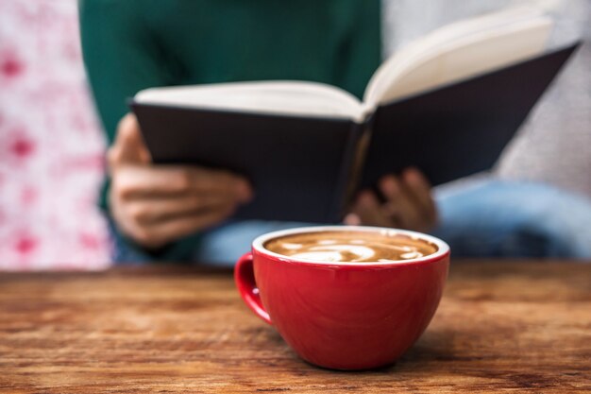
The open book has a depth from the camera of 63.5 cm.
The estimate for the length of the latte art is 8.8 cm.
The length of the open book is about 29.8 cm.
